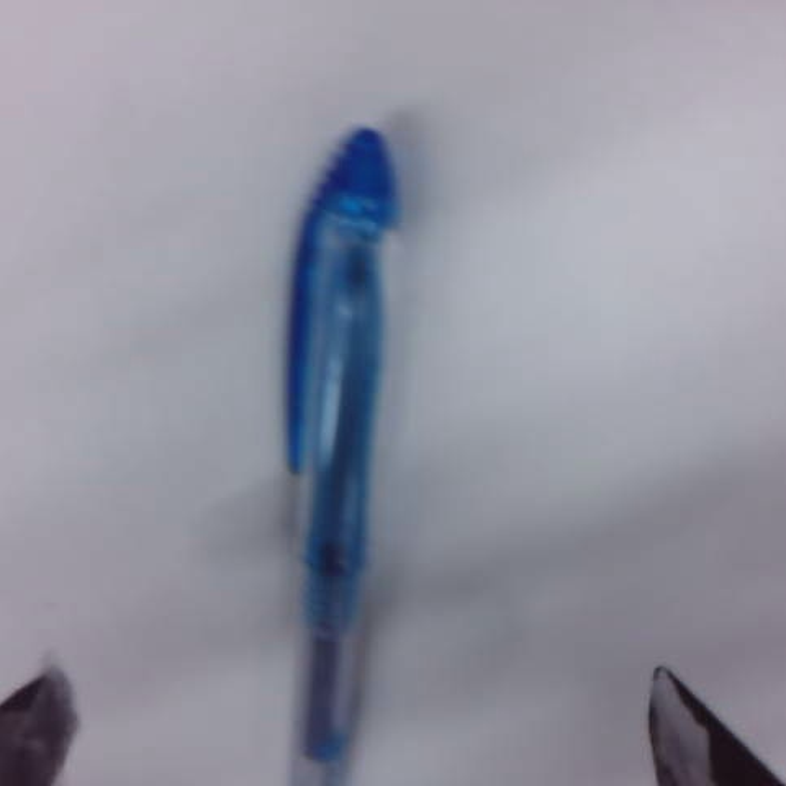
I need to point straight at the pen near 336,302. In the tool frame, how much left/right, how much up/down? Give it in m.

0.006 meters left, 0.034 meters up

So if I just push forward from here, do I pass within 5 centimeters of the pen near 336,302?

Yes

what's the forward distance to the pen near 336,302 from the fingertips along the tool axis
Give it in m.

0.042 meters

